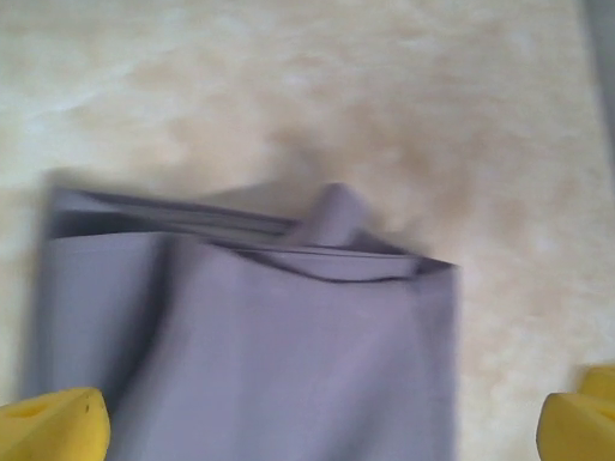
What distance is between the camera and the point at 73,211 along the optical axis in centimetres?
21.9

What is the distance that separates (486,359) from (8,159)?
35.4cm

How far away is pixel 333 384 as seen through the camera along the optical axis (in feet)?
0.81

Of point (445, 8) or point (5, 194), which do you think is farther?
point (445, 8)

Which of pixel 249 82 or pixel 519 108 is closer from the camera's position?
pixel 249 82

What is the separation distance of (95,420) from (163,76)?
204 millimetres

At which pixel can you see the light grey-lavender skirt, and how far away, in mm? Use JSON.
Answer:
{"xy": [279, 370], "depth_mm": 227}

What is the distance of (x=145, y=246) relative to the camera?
215 mm

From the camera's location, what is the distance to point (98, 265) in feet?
0.68

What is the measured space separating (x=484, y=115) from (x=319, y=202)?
232mm

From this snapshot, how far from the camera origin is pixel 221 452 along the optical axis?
207 millimetres

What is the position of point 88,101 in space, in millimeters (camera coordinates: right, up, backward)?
(-106, 62, -230)

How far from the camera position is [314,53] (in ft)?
1.02

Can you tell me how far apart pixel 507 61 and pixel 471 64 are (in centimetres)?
5.9

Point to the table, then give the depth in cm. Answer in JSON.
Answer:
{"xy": [303, 71], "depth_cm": 30.5}

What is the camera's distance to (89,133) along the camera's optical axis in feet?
0.75

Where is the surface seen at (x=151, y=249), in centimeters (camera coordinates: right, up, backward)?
(-7.1, -0.9, -21.6)

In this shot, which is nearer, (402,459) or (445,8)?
(402,459)

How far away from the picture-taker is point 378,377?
0.875 ft
